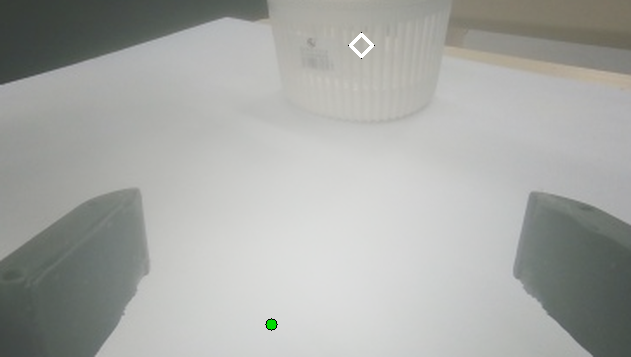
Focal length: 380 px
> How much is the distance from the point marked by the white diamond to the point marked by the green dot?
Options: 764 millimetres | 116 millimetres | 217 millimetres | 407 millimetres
217 millimetres
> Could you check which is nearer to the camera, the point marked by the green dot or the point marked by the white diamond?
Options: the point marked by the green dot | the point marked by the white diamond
the point marked by the green dot
